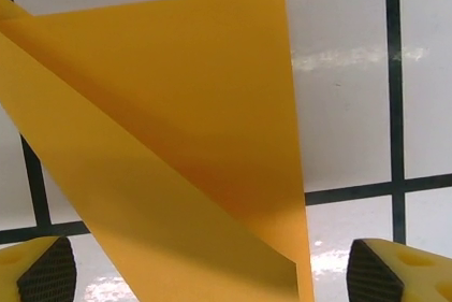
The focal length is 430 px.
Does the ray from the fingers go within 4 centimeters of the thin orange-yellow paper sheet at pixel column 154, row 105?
yes

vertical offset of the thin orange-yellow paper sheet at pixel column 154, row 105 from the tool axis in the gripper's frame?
up 2.2 centimeters

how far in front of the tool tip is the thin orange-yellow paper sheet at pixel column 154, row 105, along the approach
3.1 centimeters

